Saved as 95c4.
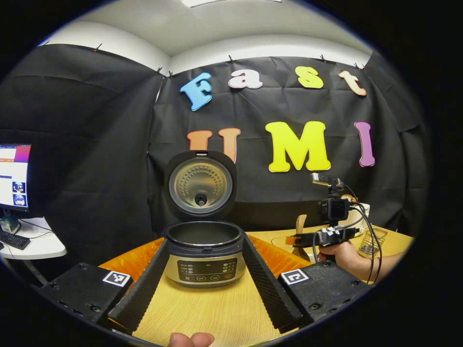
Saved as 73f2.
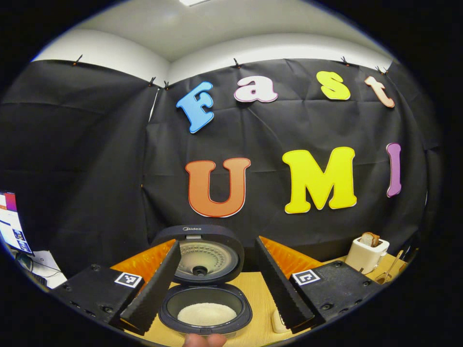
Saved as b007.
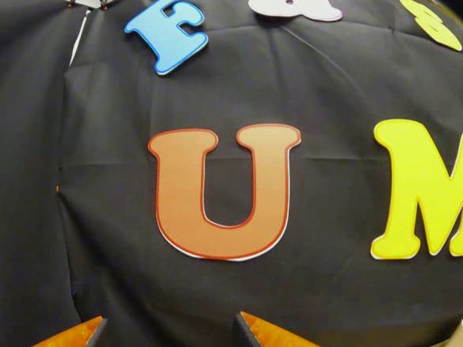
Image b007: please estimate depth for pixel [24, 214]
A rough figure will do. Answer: ~18 in
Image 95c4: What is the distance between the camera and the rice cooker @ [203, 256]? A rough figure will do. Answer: ~9 in
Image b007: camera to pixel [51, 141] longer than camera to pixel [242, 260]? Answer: yes
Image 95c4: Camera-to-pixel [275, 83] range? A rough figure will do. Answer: ~30 in
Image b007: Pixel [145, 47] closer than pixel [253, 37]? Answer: no
